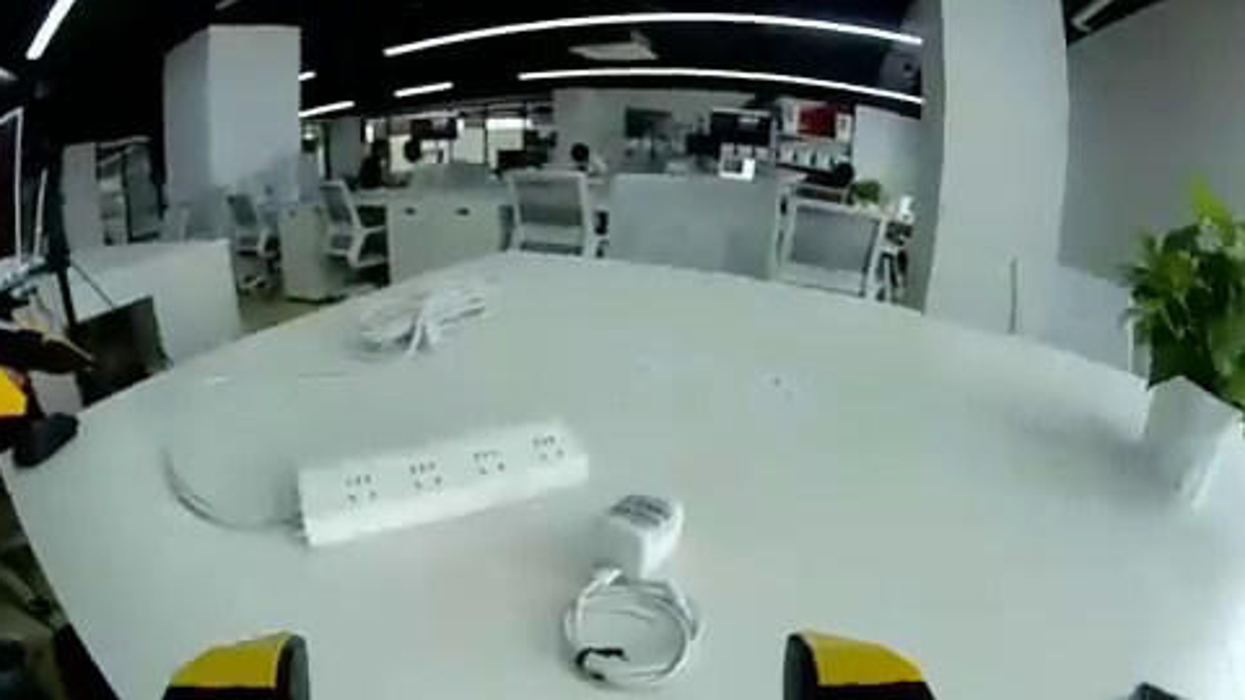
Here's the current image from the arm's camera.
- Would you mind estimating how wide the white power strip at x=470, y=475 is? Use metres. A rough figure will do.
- Close to 0.05 m.
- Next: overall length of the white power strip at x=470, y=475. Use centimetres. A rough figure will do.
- It measures roughly 20 cm.
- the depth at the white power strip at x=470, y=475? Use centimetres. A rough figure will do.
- It's roughly 37 cm from the lens.
